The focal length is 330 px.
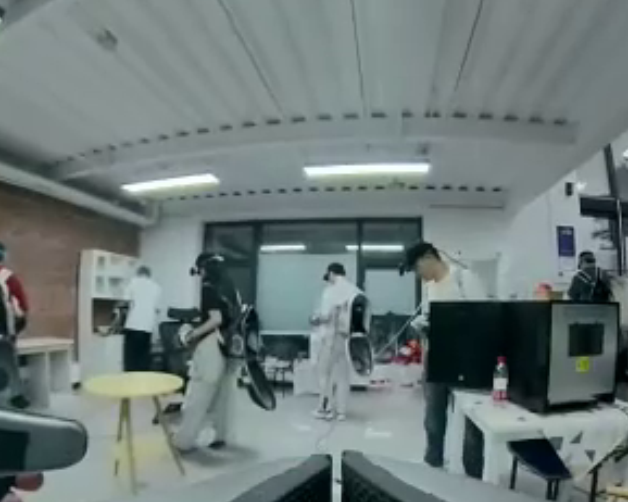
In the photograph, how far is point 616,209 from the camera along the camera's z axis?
13.197 feet

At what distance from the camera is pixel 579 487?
1.374 meters

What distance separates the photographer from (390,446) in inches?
93.71

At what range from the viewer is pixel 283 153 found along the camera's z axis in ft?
12.278

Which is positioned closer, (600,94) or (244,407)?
(600,94)

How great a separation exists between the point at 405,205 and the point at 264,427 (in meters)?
3.467

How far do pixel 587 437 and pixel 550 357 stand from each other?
36.7cm

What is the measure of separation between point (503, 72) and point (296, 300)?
387.6cm

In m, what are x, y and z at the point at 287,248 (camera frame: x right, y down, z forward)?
(-0.404, -0.038, 5.091)

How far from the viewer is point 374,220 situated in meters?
4.917

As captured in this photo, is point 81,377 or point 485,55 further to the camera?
point 81,377

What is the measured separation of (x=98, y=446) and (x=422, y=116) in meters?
3.945

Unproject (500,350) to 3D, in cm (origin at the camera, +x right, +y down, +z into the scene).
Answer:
(89.4, 46.1, 137.8)

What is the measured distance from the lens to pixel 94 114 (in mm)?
2751

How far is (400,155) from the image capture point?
3599 millimetres

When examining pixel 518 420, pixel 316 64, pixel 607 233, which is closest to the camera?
pixel 518 420

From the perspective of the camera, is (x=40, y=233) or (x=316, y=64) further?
(x=40, y=233)

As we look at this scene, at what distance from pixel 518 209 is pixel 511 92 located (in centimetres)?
235.2

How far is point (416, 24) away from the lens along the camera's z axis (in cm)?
180.8

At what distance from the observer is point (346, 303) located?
3.132 meters

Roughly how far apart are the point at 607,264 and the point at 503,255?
1.813 metres

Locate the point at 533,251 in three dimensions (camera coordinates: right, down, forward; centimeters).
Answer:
(305.9, -6.8, 406.8)

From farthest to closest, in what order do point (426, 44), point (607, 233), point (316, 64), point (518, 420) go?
point (607, 233)
point (316, 64)
point (426, 44)
point (518, 420)
